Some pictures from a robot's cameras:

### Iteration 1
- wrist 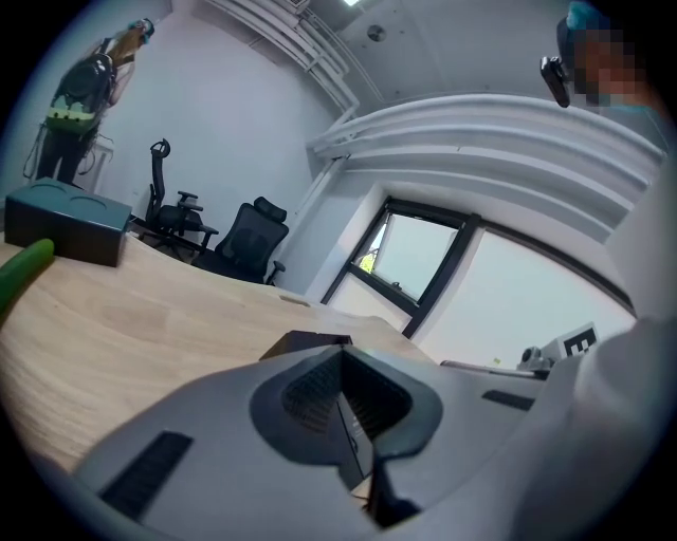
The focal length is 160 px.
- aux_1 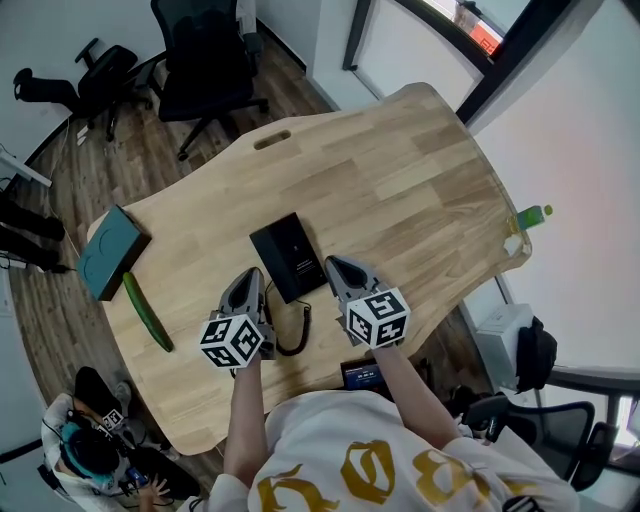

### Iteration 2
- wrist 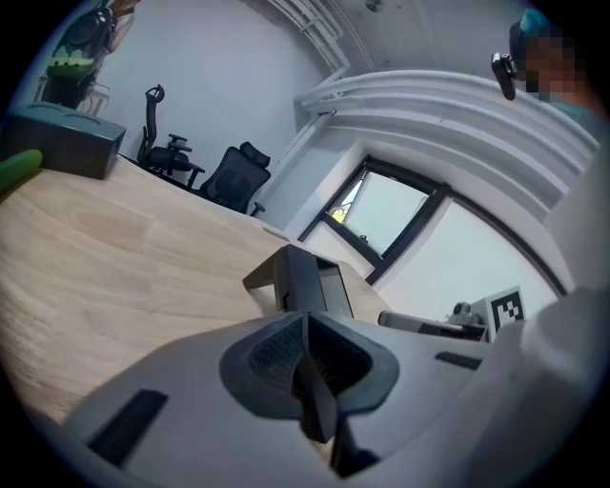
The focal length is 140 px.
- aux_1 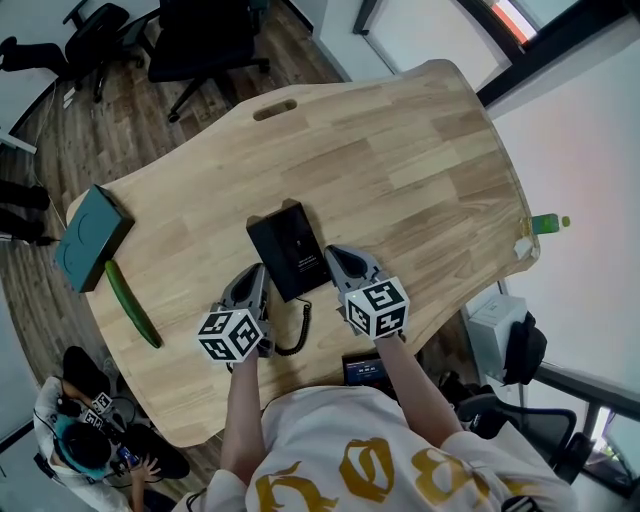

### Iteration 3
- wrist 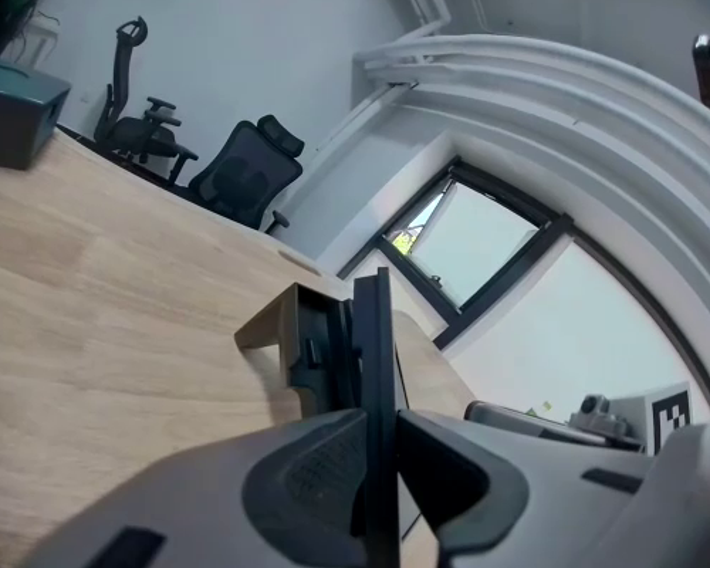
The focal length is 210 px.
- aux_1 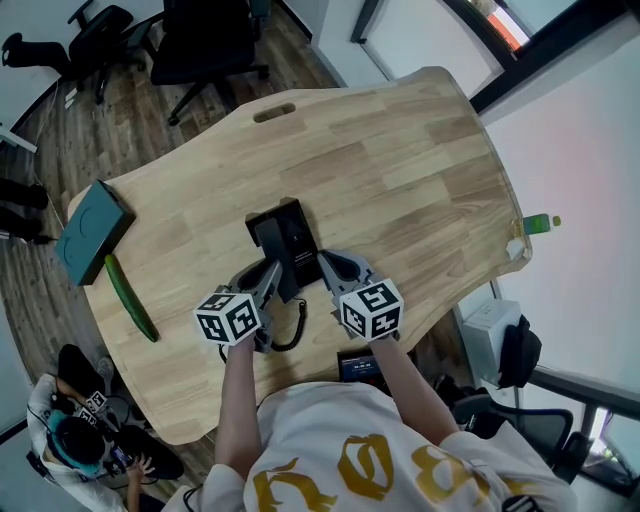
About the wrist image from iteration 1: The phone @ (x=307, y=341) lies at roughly 0.6 ft from the camera.
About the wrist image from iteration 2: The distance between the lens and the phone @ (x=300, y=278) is 0.4 ft.
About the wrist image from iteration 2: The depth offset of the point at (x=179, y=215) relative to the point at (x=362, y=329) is 0.4 ft.
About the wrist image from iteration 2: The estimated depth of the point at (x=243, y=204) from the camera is 4.1 ft.
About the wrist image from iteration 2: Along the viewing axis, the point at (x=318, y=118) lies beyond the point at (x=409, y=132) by 1.8 ft.
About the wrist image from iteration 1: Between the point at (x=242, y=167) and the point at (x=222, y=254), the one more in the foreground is the point at (x=222, y=254).
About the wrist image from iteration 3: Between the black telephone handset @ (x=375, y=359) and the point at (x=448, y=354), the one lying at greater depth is the point at (x=448, y=354).
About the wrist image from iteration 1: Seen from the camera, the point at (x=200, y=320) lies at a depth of 0.7 ft.
